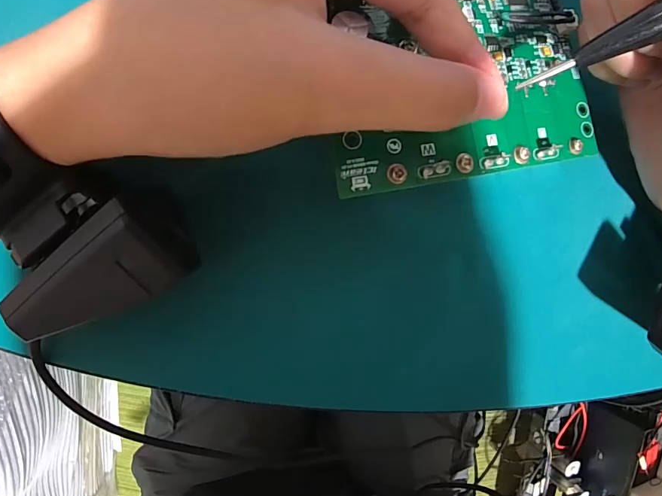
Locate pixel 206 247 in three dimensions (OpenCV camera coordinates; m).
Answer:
(-0.044, 0.000, 0.161)

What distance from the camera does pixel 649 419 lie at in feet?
2.185

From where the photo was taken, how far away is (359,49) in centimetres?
9.7

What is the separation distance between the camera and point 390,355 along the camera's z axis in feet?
0.568

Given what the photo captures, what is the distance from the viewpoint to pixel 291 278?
0.549ft

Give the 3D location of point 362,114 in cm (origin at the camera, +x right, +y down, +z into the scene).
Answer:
(0.7, -3.1, 10.3)

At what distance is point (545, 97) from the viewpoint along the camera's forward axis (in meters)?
0.160

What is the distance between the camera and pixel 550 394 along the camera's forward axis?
184 mm

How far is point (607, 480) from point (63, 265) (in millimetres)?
1018

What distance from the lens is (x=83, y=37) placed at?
0.279ft

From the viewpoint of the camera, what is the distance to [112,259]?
0.381ft

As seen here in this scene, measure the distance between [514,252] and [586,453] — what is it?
928 mm

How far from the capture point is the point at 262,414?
456 millimetres

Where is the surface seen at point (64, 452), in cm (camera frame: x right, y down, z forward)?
(-45.5, 37.5, 65.7)
